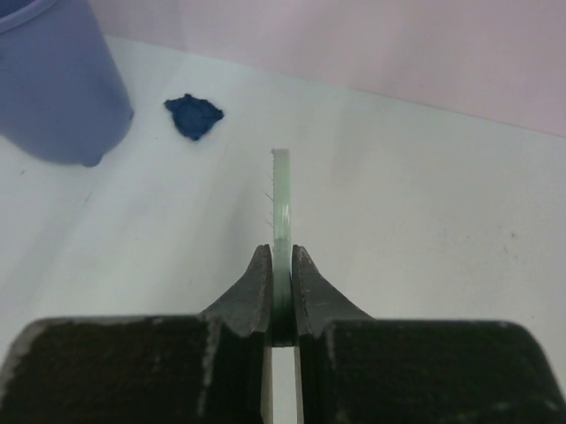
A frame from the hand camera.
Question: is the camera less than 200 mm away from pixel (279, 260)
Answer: yes

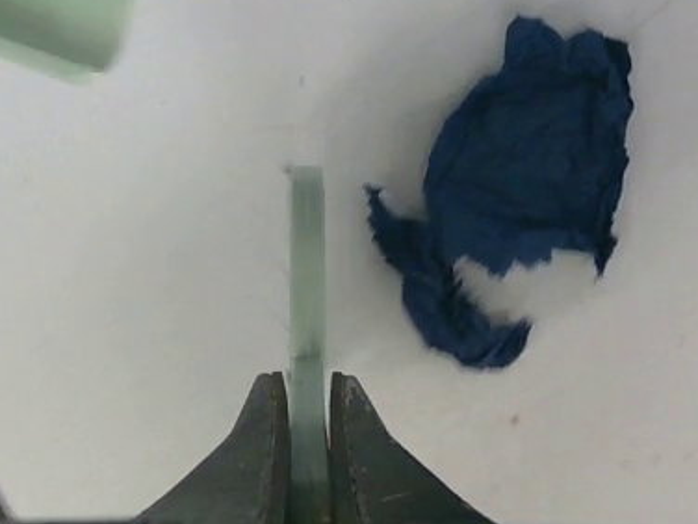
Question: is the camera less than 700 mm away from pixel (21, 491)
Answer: yes

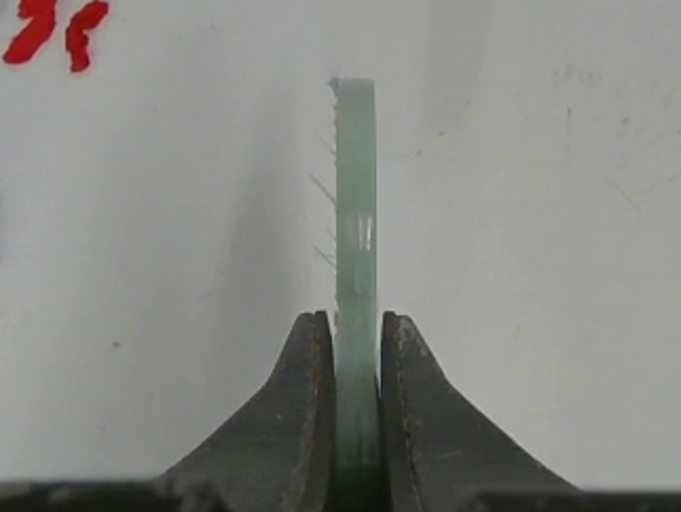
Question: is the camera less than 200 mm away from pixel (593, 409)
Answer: no

